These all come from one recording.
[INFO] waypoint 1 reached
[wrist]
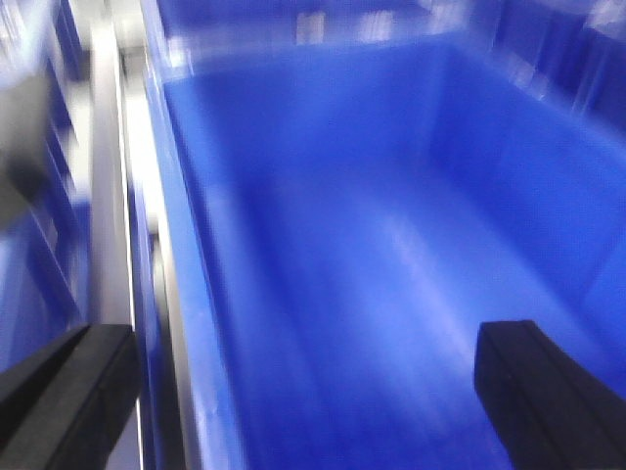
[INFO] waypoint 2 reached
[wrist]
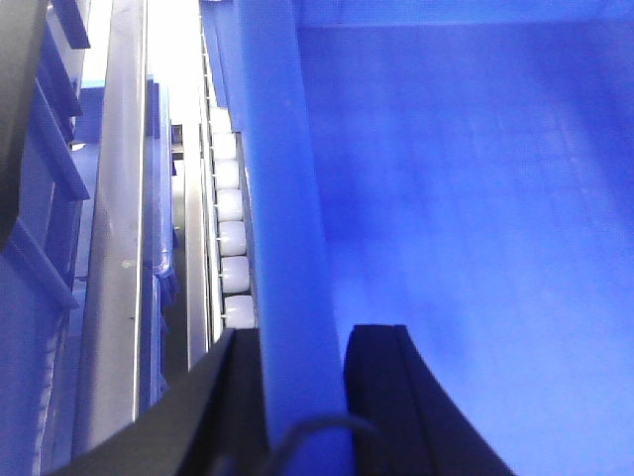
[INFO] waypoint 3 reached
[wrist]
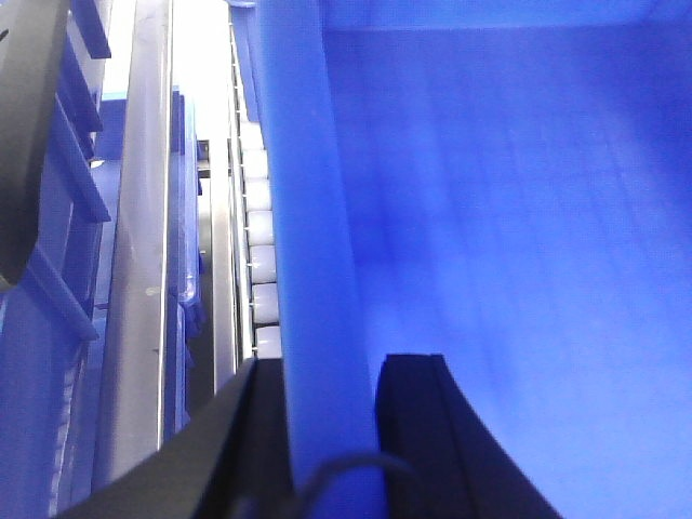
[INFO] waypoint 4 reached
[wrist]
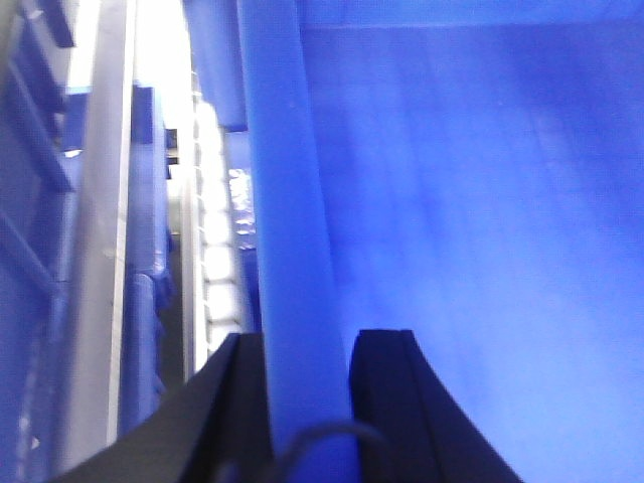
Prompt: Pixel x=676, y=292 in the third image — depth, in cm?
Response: 28.7 cm

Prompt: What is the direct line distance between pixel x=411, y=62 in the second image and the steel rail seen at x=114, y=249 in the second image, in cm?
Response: 25.5 cm

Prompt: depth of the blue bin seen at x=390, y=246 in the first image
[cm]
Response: 49.6 cm

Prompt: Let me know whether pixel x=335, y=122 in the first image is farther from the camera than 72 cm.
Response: No

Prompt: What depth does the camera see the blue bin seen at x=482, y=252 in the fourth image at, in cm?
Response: 28.6 cm

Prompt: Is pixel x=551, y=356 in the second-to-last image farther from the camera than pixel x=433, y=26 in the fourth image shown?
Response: No

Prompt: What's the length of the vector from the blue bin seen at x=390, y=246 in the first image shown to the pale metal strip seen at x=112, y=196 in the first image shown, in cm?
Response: 30.6 cm

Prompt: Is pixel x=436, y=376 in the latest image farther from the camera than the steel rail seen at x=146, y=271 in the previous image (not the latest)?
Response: No

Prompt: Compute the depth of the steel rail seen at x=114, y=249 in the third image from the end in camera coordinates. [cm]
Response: 37.4 cm

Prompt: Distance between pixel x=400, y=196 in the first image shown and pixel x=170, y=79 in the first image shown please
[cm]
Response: 27.7 cm

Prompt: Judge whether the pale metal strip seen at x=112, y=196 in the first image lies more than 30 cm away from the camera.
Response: Yes

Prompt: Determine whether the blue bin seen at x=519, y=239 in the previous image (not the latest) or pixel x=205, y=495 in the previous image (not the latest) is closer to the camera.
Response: Pixel x=205, y=495 in the previous image (not the latest)

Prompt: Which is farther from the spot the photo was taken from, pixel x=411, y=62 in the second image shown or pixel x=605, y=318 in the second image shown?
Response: Pixel x=411, y=62 in the second image shown

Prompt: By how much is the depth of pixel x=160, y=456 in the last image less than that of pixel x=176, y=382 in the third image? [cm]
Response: 27.7 cm

